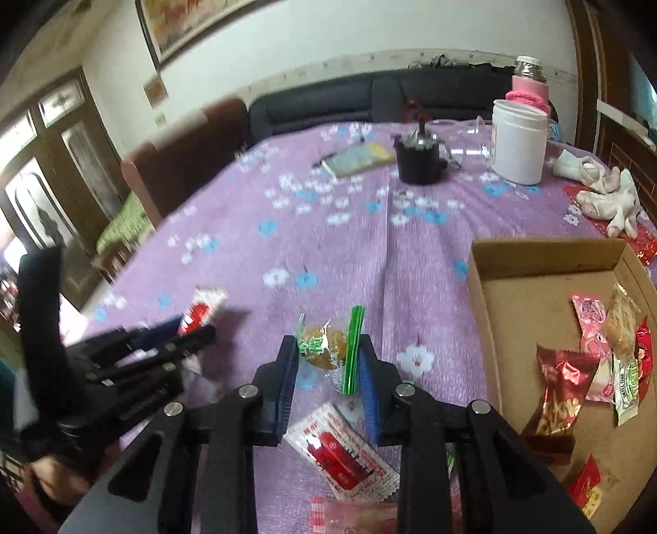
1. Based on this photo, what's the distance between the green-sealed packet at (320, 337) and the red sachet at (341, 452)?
About 0.073 meters
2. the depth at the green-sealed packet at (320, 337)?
About 0.119 meters
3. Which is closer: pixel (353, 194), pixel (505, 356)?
Pixel (505, 356)
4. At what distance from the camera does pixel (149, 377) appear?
About 0.107 meters
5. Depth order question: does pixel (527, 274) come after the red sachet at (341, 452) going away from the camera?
Yes
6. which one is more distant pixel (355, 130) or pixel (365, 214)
Pixel (355, 130)
